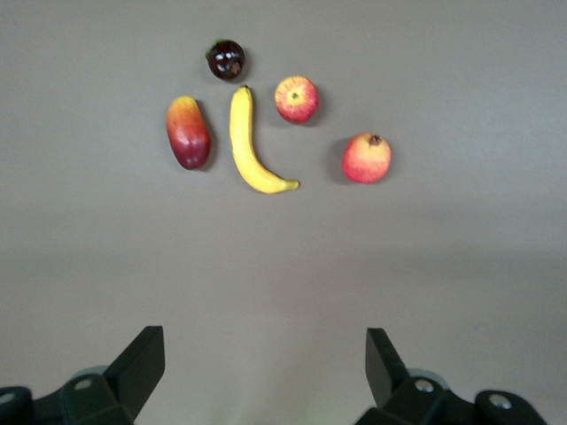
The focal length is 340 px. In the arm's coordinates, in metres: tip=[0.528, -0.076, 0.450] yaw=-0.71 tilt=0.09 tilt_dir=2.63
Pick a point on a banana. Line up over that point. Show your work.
Banana: at (252, 172)
Where the gripper would land: (304, 223)
Gap right in the image ≈ -0.083 m
Gap up in the image ≈ 0.092 m
Image right, in the arm's axes = (cos(yaw), sin(yaw)) = (cos(-0.71), sin(-0.71)) = (0.758, -0.652)
Image up, in the arm's axes = (-sin(yaw), cos(yaw)) = (0.652, 0.758)
Move = gap right × image right + gap up × image up = -0.083 × (0.758, -0.652) + 0.092 × (0.652, 0.758) = (-0.003, 0.124) m
Target = tip + move = (0.528, -0.076) + (-0.003, 0.124) = (0.525, 0.048) m
Distance to move = √((-0.003)² + 0.124²) = 0.124 m
Lined up before the move (within 0.02 m)? 0.124 ≥ 0.02, so no
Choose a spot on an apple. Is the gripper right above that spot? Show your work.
Apple: at (367, 157)
Where the gripper would land: (304, 223)
Gap right in the image ≈ 0.099 m
Gap up in the image ≈ 0.110 m
Image right, in the arm's axes = (cos(yaw), sin(yaw)) = (cos(-0.71), sin(-0.71)) = (0.758, -0.652)
Image up, in the arm's axes = (-sin(yaw), cos(yaw)) = (0.652, 0.758)
Move = gap right × image right + gap up × image up = 0.099 × (0.758, -0.652) + 0.110 × (0.652, 0.758) = (0.147, 0.019) m
Target = tip + move = (0.528, -0.076) + (0.147, 0.019) = (0.675, -0.057) m
Distance to move = √(0.147² + 0.019²) = 0.148 m
Lined up (within 0.02 m)? 0.148 ≥ 0.02, so no
